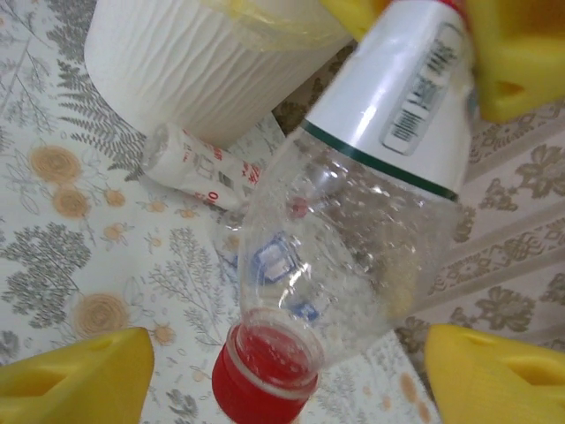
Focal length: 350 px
1. gripper pushed 13 centimeters where it points... still short of the loose bottle seen at 189,163?
(A) Yes
(B) No
A
2. gripper axis vs the loose bottle seen at 189,163: inside 5 centimeters?
(A) Yes
(B) No
B
3. For alignment with the bin seen at 168,62, what lateral step should the arm take?
(A) 11 centimeters right
(B) 11 centimeters left
B
4. What vertical offset, in the gripper frame, lies between the bin seen at 168,62 and the gripper's approach axis?
(A) 6 centimeters up
(B) 6 centimeters down
A
